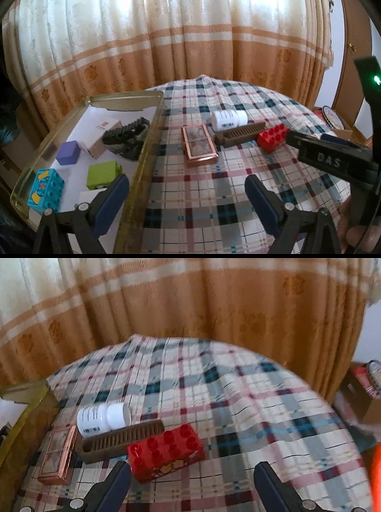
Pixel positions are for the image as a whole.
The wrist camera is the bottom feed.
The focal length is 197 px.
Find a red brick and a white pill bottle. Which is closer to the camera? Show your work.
Red brick: pixel (167, 455), depth ≈ 15.9 cm
White pill bottle: pixel (103, 418), depth ≈ 18.7 cm
Comparison: 15.9 < 18.7
Answer: red brick
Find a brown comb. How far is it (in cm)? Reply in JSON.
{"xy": [122, 442], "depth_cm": 18.2}
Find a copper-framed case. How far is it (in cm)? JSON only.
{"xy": [58, 456], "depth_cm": 17.1}
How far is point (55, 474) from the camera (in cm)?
15.5
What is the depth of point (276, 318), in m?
0.55
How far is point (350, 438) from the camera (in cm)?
14.6
